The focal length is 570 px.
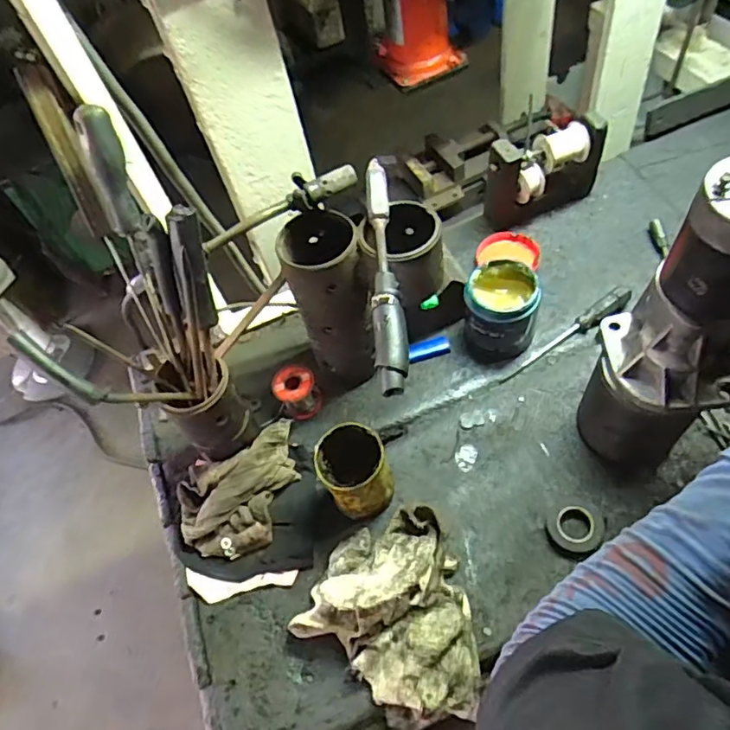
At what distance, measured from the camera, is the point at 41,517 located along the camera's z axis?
70.73 inches

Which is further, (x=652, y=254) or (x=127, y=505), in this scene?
(x=127, y=505)

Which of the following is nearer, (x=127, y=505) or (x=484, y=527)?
(x=484, y=527)

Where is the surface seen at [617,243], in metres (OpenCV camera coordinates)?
(0.372, -0.179, 0.848)

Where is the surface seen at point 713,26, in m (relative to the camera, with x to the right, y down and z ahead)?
(0.745, -0.725, 1.230)

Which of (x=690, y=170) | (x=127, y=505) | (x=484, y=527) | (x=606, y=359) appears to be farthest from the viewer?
(x=127, y=505)

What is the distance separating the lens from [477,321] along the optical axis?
725mm

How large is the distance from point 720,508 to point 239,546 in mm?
515

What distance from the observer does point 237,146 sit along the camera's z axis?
82.4 centimetres

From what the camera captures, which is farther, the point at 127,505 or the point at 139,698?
the point at 127,505

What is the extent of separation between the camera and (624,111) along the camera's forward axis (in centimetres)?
110.8

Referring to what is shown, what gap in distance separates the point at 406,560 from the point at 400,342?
0.804 ft

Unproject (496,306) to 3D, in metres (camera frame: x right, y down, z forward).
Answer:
(0.168, -0.074, 0.730)

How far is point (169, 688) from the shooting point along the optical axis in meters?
1.479

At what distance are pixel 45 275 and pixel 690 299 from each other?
7.684 ft

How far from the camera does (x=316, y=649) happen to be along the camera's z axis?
2.067 ft

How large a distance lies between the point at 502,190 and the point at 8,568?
1.769 m

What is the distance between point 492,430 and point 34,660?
149.0 cm

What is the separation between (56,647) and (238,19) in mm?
1591

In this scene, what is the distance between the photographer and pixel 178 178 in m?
0.659

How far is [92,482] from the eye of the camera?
71.83 inches

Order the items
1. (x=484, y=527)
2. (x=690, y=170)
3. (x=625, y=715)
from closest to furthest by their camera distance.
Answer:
(x=625, y=715) → (x=484, y=527) → (x=690, y=170)

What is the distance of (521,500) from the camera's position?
68.4 cm
